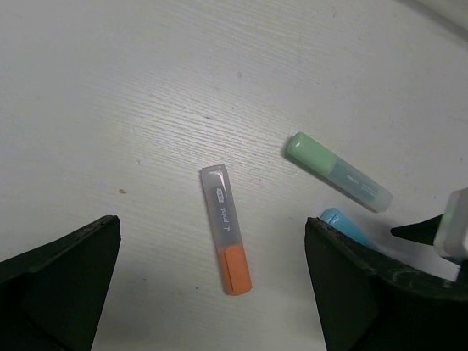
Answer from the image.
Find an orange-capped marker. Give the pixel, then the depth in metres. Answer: (226, 231), 0.296m
